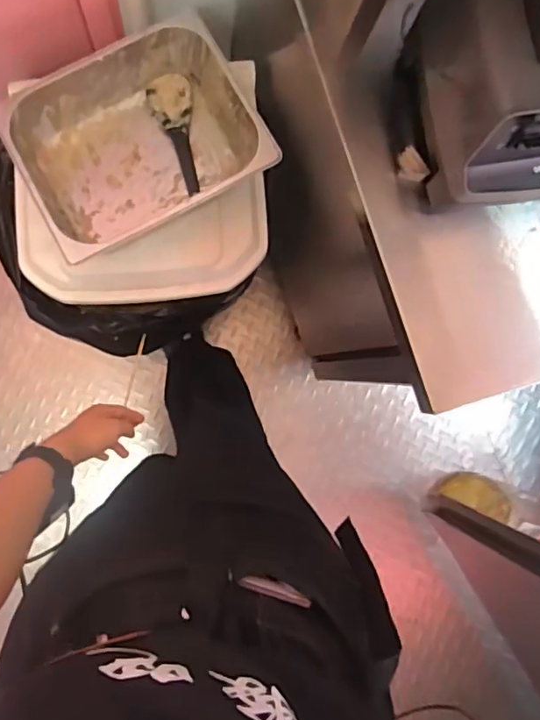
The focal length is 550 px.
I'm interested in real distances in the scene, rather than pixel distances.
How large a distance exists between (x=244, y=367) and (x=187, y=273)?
0.59 m

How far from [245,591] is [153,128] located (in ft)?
2.19

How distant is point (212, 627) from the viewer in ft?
1.35

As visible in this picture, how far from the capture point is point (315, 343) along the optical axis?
1.18 meters

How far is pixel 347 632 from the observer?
503mm

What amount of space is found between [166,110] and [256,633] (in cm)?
71.8

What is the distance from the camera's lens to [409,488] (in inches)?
56.51

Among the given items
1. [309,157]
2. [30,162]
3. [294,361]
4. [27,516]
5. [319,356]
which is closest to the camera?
[27,516]

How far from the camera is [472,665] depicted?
1.43m

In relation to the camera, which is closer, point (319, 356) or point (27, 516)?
point (27, 516)

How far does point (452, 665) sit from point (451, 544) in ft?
1.00

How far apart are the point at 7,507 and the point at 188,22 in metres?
0.68

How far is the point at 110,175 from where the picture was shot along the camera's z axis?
80.6 centimetres

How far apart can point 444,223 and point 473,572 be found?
941 millimetres

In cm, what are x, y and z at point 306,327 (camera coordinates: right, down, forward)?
(6.5, -7.2, 119.3)

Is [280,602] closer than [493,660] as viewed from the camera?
Yes

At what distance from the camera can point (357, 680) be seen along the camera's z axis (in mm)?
424

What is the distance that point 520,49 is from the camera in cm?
49.8

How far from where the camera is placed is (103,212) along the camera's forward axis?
79.4 cm

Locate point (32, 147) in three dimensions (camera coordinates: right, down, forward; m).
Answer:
(-0.362, -0.322, 0.769)

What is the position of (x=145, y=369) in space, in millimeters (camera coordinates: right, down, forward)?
(-330, 23, 1366)

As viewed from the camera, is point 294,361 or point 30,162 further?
point 294,361

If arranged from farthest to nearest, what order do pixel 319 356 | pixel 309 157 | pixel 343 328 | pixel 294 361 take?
pixel 294 361 → pixel 319 356 → pixel 343 328 → pixel 309 157
